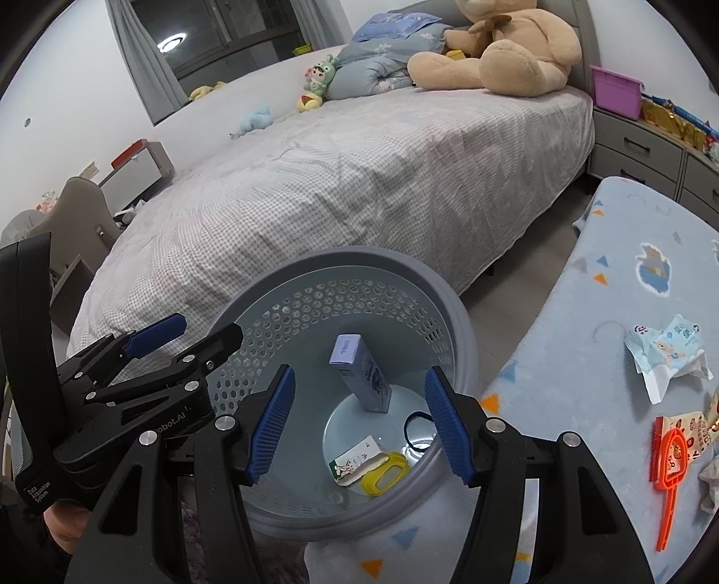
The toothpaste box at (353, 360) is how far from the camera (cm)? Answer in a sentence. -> I'd say 32.1 cm.
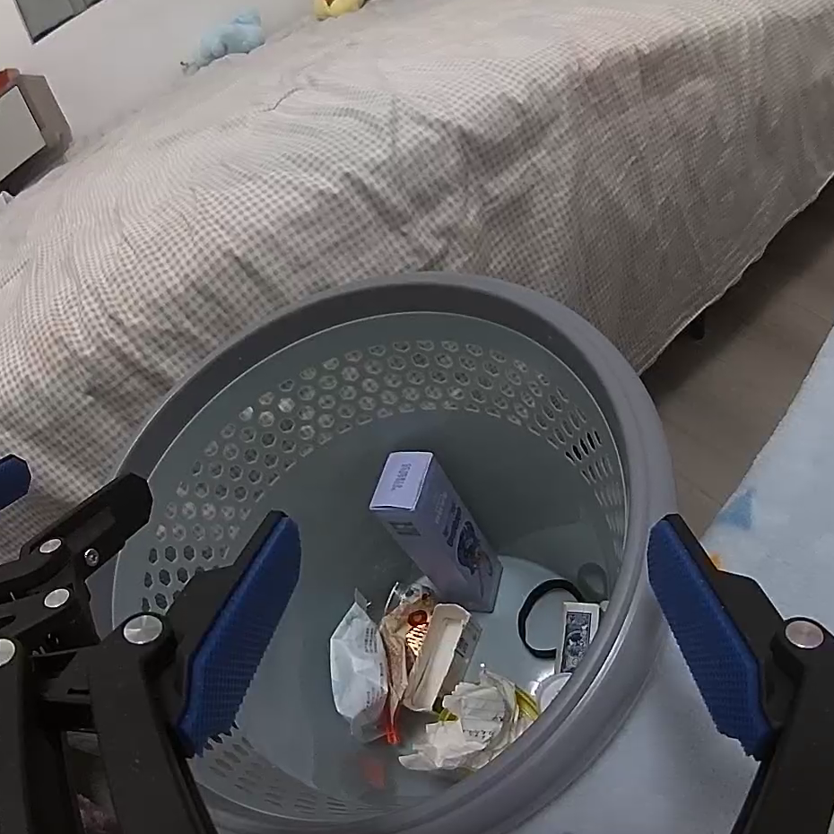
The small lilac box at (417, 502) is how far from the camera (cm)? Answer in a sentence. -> I'd say 31.4 cm.
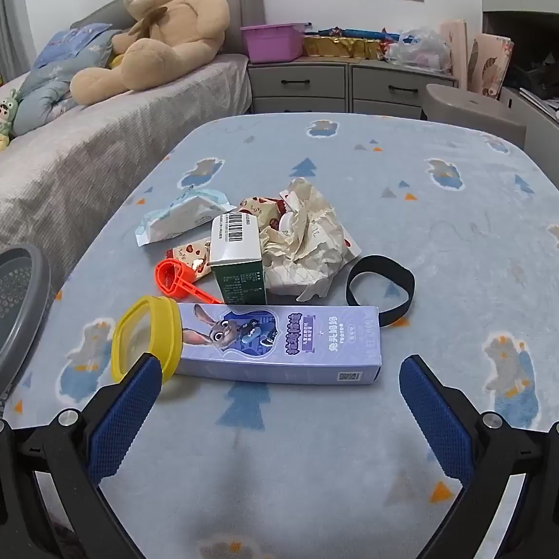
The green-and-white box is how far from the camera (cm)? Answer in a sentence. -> I'd say 16.5 cm.
